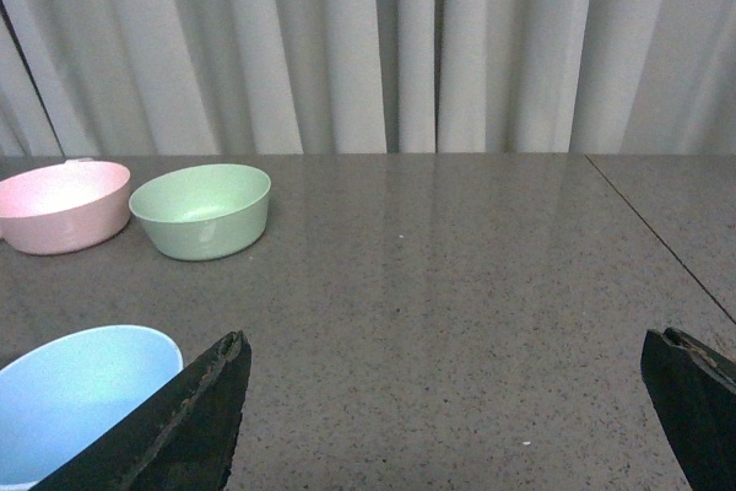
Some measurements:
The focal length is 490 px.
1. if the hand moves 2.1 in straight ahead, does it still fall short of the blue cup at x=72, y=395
Yes
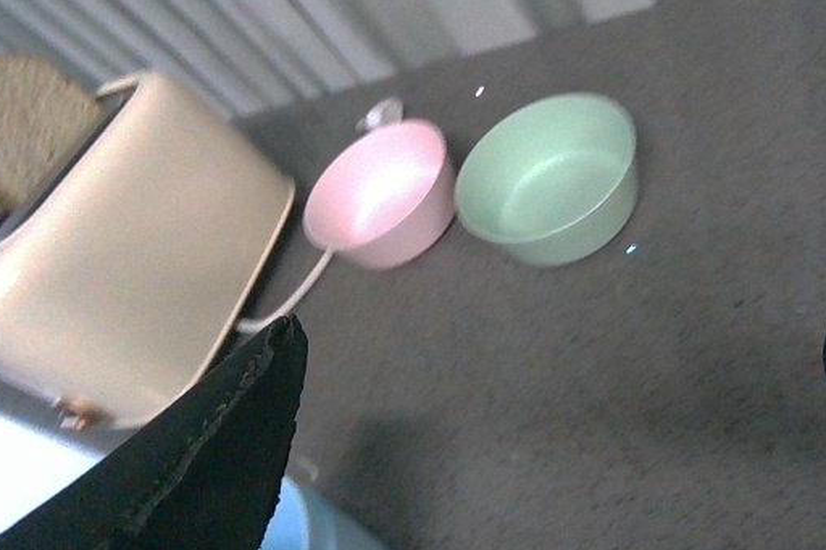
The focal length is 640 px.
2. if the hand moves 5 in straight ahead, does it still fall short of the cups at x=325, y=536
No
